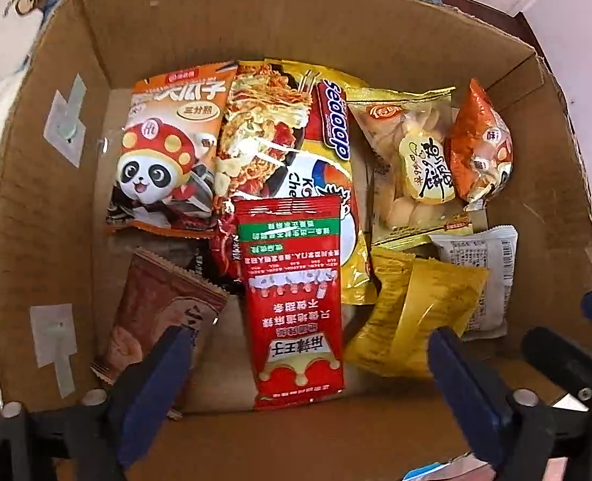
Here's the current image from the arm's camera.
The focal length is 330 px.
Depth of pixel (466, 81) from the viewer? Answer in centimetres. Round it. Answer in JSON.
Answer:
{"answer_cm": 23}
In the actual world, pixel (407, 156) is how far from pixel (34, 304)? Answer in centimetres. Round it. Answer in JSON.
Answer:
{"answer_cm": 24}
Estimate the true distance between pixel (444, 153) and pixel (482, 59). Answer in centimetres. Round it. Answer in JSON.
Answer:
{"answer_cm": 9}
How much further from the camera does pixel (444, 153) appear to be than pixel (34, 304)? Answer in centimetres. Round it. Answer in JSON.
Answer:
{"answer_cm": 10}
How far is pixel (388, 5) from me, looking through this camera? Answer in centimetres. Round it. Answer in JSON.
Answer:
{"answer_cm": 16}
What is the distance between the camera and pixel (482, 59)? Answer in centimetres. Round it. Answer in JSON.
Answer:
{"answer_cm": 20}
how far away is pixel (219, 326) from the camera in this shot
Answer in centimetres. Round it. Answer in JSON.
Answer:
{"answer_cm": 20}
